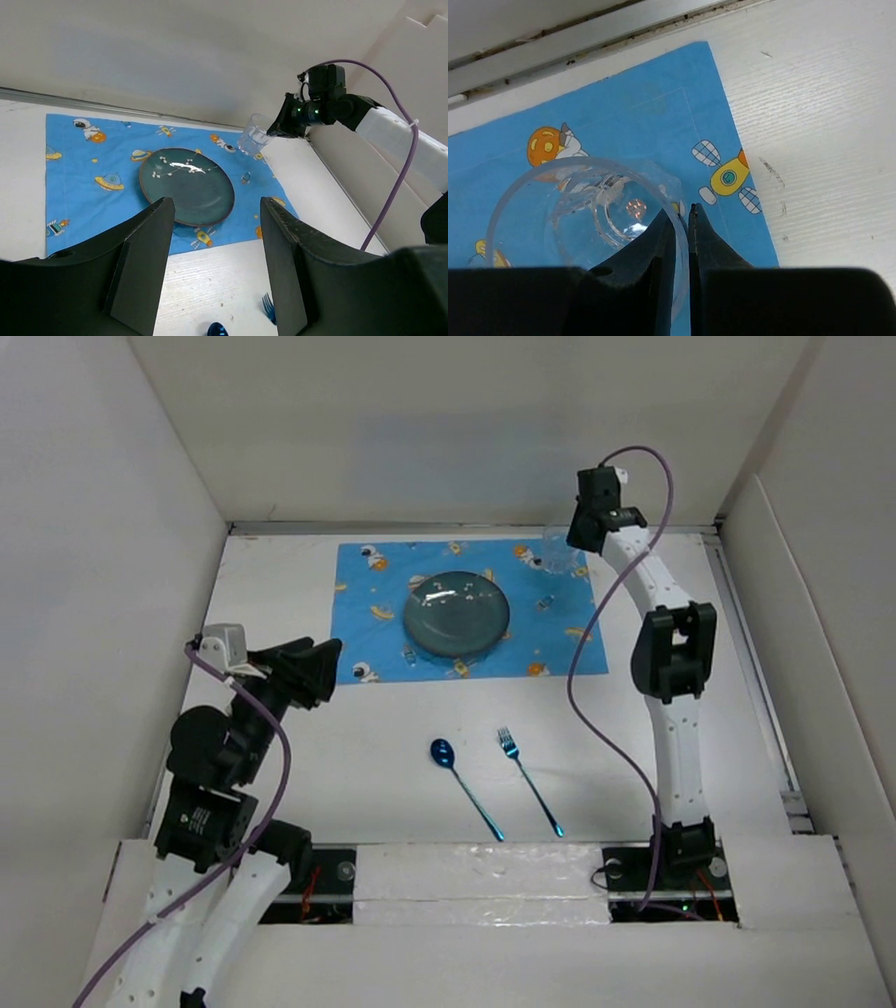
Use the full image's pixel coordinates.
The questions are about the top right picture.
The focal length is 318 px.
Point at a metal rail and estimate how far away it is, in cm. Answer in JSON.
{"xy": [597, 30], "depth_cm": 24.8}
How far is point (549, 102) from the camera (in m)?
0.25
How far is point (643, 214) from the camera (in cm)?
23.9
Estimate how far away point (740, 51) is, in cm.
23.2
